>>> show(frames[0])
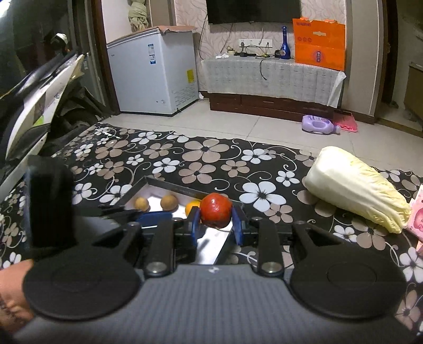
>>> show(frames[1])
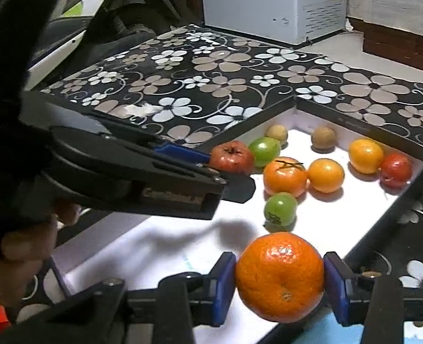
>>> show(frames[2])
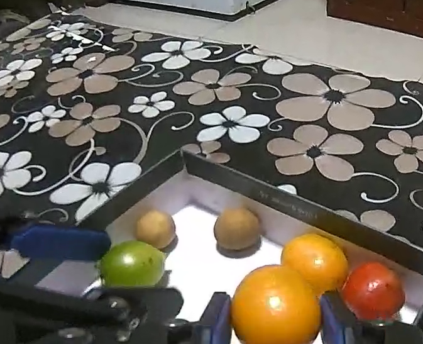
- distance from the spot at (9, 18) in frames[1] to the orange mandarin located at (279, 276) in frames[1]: 14 cm
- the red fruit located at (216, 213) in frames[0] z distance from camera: 13 cm
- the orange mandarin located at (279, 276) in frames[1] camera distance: 13 cm
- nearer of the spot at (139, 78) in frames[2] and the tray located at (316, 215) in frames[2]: the tray located at (316, 215) in frames[2]
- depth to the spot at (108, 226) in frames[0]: 16 cm
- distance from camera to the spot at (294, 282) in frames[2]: 14 cm
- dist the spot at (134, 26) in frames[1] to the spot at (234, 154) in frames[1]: 135 cm
